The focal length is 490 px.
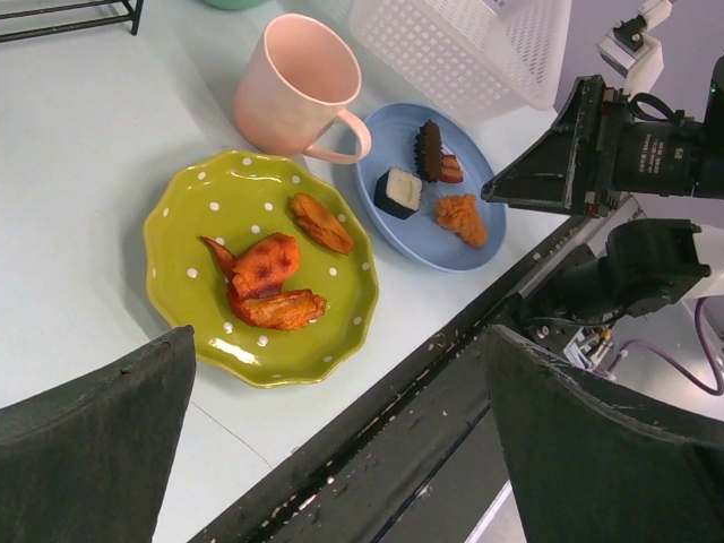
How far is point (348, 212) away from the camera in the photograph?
0.436 metres

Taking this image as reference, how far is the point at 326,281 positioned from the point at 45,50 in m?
0.282

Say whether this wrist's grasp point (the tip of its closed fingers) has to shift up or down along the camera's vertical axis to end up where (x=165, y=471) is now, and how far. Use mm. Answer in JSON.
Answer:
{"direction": "down", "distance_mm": 32}

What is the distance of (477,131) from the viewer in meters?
0.630

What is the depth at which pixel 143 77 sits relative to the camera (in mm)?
398

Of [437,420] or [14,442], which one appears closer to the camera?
[14,442]

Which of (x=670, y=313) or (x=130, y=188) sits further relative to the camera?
(x=670, y=313)

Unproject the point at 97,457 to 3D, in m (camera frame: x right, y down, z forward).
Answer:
(-0.049, 0.035, 0.088)

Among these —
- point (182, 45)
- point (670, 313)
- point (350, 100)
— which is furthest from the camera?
point (670, 313)

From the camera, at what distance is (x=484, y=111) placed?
56.6 cm

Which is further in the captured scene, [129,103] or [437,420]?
[437,420]

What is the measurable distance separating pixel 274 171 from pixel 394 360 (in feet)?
0.648

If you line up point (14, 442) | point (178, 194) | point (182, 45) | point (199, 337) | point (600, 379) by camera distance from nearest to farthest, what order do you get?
1. point (14, 442)
2. point (600, 379)
3. point (199, 337)
4. point (178, 194)
5. point (182, 45)

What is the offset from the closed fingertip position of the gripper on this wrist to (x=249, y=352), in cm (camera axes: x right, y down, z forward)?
(-7.6, 4.1, 20.9)

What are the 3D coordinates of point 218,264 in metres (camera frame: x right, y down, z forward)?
(-0.110, -0.006, 0.369)

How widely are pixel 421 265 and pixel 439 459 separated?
0.175 m

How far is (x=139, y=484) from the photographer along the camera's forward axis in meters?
0.106

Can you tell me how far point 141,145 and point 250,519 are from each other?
11.49 inches

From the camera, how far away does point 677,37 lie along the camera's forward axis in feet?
2.211

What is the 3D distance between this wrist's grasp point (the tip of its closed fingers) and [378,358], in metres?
0.289

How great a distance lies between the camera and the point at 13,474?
0.066 m

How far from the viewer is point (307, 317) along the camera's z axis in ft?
1.204

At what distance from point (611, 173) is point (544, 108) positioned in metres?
0.181

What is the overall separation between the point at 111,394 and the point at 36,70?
1.206ft

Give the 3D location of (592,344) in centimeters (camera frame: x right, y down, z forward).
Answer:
(27.8, 8.8, 59.7)

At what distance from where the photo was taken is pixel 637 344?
2.128 feet

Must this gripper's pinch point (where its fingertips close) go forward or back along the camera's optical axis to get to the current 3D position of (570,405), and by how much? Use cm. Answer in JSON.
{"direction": "back", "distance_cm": 5.8}
